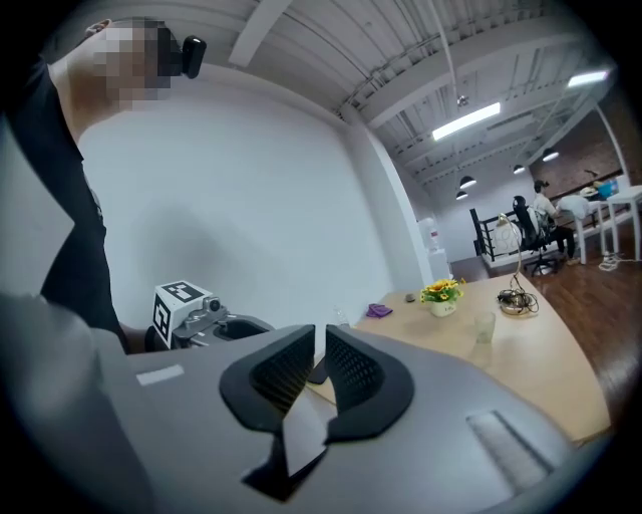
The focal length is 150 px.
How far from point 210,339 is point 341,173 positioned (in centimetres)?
138.2

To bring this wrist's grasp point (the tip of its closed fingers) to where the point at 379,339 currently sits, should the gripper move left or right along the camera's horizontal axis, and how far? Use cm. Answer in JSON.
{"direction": "right", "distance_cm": 4.2}

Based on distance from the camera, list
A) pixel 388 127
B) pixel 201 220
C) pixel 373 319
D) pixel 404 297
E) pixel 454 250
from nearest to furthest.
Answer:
pixel 201 220
pixel 373 319
pixel 404 297
pixel 388 127
pixel 454 250

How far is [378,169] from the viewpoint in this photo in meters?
1.365

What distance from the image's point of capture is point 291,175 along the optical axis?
2.733ft

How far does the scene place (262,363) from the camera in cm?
5.5

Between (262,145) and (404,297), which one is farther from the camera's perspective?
(404,297)

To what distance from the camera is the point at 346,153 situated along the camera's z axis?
1.414 meters

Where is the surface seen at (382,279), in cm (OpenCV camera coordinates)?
(51.7, 21.7, 123.0)

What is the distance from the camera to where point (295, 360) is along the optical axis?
7.7 centimetres

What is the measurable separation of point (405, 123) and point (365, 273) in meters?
2.705

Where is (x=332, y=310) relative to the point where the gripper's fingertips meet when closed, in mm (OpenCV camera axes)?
(64, 254, 686)

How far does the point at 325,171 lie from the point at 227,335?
1173 millimetres

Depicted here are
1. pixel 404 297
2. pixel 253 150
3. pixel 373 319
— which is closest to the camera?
pixel 253 150

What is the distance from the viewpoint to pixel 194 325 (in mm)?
157

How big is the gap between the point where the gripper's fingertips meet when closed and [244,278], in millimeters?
526

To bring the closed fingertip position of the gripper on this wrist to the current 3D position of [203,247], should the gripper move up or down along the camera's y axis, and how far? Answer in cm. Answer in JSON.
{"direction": "up", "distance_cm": 7.7}

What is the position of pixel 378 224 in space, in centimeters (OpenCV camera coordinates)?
(56.1, -29.5, 143.3)

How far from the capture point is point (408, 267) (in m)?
1.314

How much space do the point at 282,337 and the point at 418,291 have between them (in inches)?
47.77

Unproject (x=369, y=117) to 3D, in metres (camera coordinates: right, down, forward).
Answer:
(0.596, -1.704, 1.470)

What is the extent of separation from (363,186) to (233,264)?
140.7cm

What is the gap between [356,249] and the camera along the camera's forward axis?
108.0 centimetres

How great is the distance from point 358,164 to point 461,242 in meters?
5.105

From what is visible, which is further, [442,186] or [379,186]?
[442,186]

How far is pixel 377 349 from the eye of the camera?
7.2 cm
